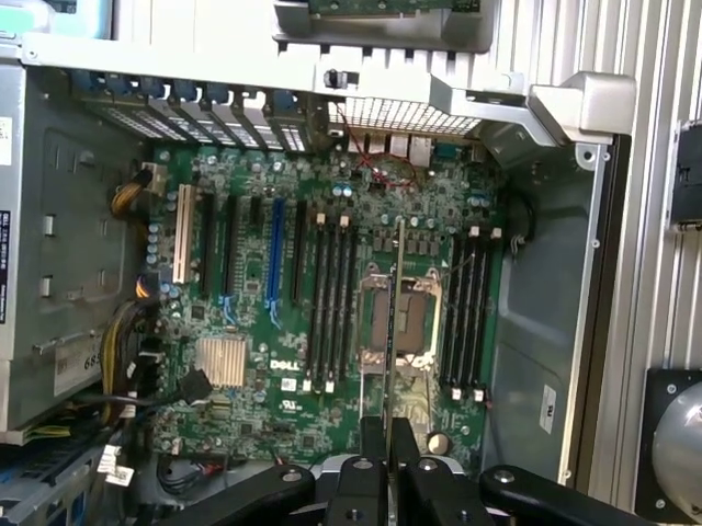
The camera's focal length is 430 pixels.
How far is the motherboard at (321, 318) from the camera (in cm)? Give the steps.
Real size ≈ 28.2 cm
Opposite edges: (320, 457), (324, 154)
Size in pixels = √((324 − 320)² + (457 − 154)²) = 303 px
Distance = focal length × real size ÷ size in pixels = 430 × 28.2 ÷ 303 = 40.0 cm
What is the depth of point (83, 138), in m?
0.292
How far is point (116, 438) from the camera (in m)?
0.343
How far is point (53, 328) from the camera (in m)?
0.277
